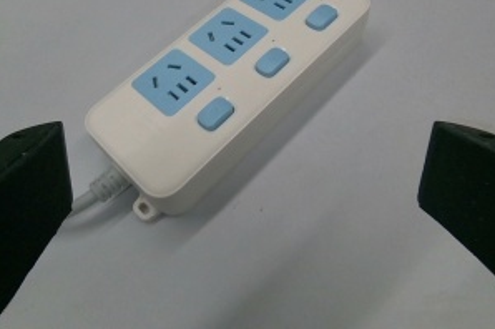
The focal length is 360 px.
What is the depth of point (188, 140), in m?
0.17
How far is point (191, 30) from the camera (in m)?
0.21
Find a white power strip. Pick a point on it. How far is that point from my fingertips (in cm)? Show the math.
Where the fingertips would meet: pixel (250, 150), depth ≈ 11.2 cm
White power strip: pixel (228, 83), depth ≈ 18.6 cm
Forward = object depth − fingertip depth = 18.6 − 11.2 = 7.4 cm
Right of the fingertips ≈ -0.4 cm
Down from the fingertips ≈ -3.0 cm
Straight-line distance = √(forward² + right² + down²) = √(7.4² + (-0.4)² + (-3.0)²) = 8.0 cm
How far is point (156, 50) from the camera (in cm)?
24.6
